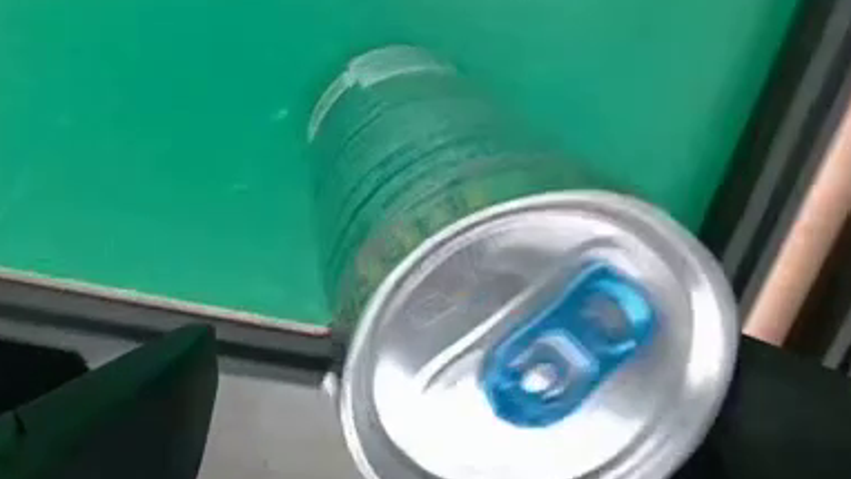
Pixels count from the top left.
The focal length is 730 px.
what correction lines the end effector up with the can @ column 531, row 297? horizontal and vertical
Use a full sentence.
The end effector points straight at the can @ column 531, row 297 after shifting 0.2 in to the right and 0.7 in up.
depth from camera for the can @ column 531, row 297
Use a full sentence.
By my estimate, the can @ column 531, row 297 is 3.4 in from the camera.
